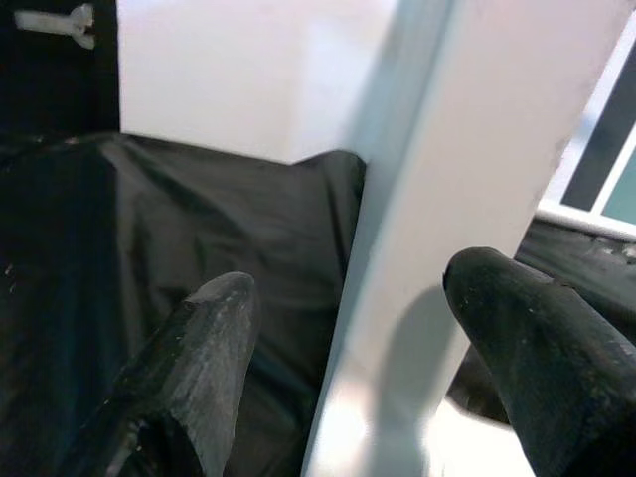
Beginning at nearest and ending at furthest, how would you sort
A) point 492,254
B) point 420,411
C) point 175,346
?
point 175,346
point 492,254
point 420,411

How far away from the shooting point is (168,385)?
0.060 m

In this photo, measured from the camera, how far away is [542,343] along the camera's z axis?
0.219 feet

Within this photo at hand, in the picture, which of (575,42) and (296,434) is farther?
(296,434)

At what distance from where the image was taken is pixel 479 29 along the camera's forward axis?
0.297 feet

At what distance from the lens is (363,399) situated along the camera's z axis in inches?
5.27

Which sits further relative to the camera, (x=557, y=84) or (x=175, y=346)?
(x=557, y=84)

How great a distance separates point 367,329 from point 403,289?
18mm

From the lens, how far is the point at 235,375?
0.079 metres

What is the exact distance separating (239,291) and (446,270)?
51mm

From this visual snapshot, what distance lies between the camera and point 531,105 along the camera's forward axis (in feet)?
0.320

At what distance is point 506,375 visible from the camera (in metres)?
0.078

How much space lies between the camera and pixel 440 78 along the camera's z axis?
0.096m

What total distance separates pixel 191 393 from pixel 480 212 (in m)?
0.083

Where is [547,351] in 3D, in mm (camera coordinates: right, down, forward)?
(37, 18, 66)

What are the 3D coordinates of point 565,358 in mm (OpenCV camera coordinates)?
(37, 18, 62)

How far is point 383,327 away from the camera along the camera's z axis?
121 mm

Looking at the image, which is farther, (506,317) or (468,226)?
(468,226)

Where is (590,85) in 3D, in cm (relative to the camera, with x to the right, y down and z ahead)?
(6.4, -3.6, 9.5)

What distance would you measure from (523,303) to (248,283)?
0.057 metres

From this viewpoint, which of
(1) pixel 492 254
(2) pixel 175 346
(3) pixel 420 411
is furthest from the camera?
(3) pixel 420 411
